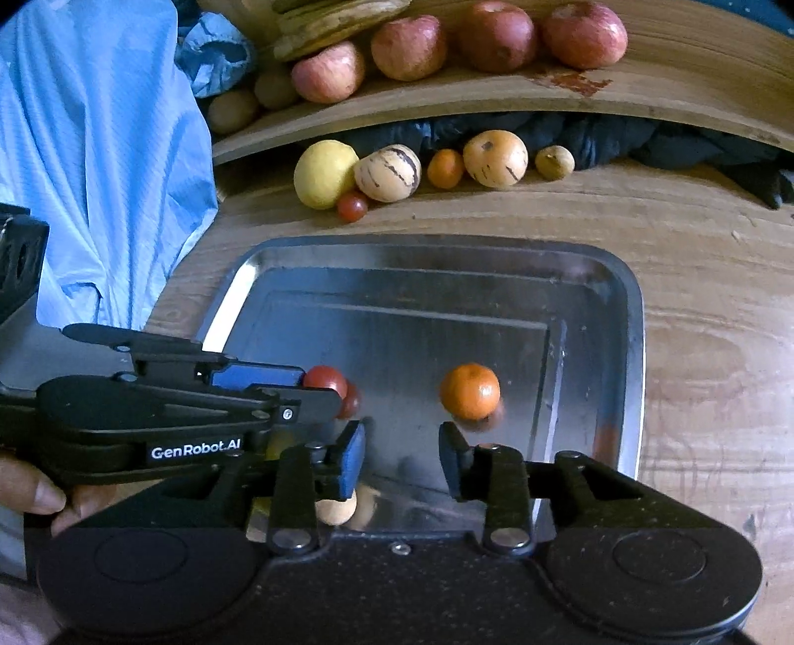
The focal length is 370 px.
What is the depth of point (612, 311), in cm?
18.4
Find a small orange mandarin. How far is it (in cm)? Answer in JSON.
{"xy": [470, 391], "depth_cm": 17.3}
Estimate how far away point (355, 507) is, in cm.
17.6
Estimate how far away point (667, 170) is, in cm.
21.9
